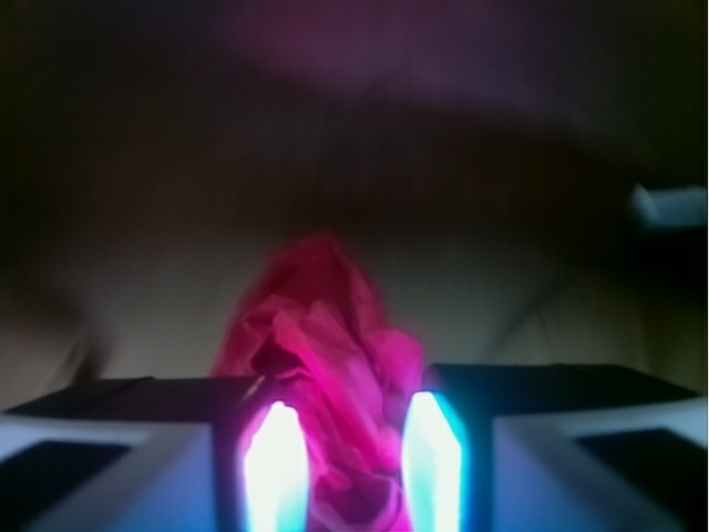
What distance separates the surface at (450, 283) from the camera? Answer: It's roughly 10.2 cm from the lens.
The surface at (473, 287) — depth? Answer: Somewhere near 10.1 cm.
What's the range from the camera to the surface at (509, 237)? Answer: It's 10.5 cm away.
Give me the range from the camera to the surface at (612, 320). Answer: Roughly 10.0 cm.
How far from the camera would you say the surface at (469, 336) is? Answer: About 9.9 cm.
Please tell me the depth of the surface at (490, 232) as seen from the camera. Answer: I'd estimate 10.5 cm.
What is the distance between the camera and the surface at (114, 355)? Answer: That's 9.6 cm.
Tell me the distance between the surface at (469, 336) and the surface at (450, 283). Answer: I get 1.5 cm.
